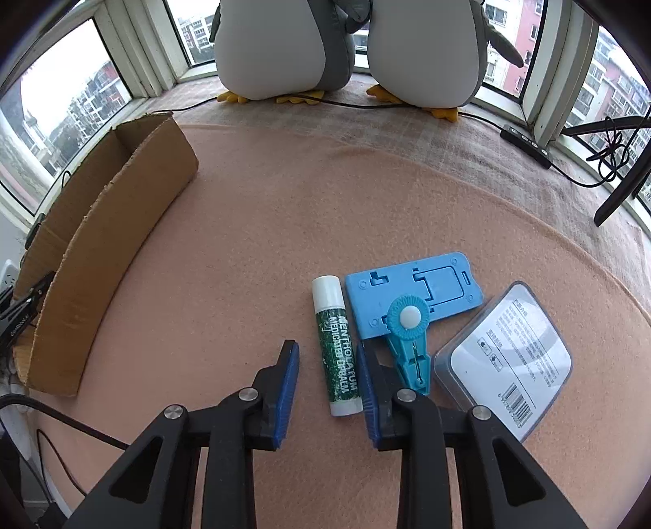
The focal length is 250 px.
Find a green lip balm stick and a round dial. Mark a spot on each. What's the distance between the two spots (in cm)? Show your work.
Green lip balm stick: at (336, 346), depth ~ 11.5 cm
Round dial: at (409, 338), depth ~ 10.5 cm
Offset across the image ~ 3.2 cm
Depth offset = 11.5 - 10.5 = 1.0 cm
Distance = sqrt(offset across the image**2 + depth offset**2) = sqrt(3.2**2 + 1.0**2) = 3.4 cm
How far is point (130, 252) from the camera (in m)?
0.16
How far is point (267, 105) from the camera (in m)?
0.24
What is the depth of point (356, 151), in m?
0.18
